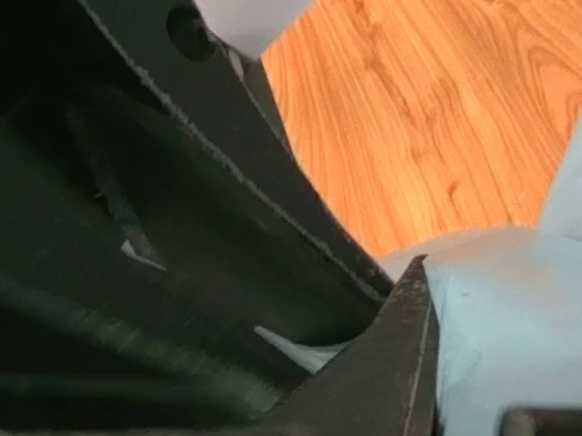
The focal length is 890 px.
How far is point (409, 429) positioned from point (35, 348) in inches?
3.34

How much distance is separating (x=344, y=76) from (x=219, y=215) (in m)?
0.435

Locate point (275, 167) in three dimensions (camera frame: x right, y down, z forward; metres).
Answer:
(-0.002, -0.008, 0.145)

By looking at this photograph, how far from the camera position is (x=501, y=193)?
0.439m

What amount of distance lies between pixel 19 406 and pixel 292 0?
1.899 feet

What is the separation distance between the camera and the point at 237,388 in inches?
5.42

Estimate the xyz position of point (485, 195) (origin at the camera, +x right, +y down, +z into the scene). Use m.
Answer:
(0.100, -0.011, 0.448)

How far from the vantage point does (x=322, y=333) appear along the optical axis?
15.5 cm

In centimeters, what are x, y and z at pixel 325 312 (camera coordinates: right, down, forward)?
(0.6, 1.6, 15.1)

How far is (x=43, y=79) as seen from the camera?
0.140 m

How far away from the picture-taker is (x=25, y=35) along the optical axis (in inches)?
5.34

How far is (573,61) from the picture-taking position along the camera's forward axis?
435 mm

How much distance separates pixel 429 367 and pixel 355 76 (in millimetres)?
479

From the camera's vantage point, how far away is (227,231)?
0.485ft

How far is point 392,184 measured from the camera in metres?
0.502

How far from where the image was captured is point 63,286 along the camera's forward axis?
0.415 feet

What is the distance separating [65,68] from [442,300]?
0.219 feet
